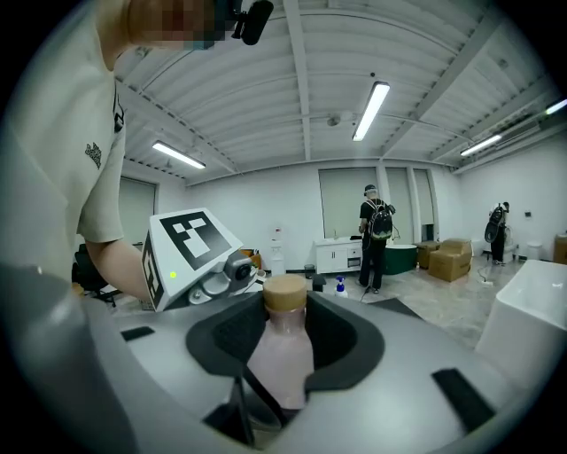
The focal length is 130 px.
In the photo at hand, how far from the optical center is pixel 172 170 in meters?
3.047

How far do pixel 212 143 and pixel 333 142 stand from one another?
8.704 feet

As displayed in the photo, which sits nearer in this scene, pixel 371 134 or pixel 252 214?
pixel 371 134

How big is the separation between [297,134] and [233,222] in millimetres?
2762

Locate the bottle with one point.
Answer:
(283, 356)

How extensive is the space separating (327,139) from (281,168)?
140.1cm

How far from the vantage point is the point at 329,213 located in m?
3.295

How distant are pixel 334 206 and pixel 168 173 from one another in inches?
193.66

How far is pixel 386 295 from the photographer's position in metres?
1.728

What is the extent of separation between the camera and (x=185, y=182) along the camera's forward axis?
380.2 cm

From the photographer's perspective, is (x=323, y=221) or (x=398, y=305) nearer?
(x=398, y=305)

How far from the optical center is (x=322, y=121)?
2.017 metres

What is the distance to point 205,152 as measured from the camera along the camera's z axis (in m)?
2.313

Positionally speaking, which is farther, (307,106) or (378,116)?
(378,116)

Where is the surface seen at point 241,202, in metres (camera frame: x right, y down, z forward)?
(-1.257, -0.690, 3.639)

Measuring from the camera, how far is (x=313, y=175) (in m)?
3.301

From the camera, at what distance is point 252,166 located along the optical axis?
339.8 centimetres

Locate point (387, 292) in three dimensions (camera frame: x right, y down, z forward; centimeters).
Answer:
(172.0, 110.3, 181.1)
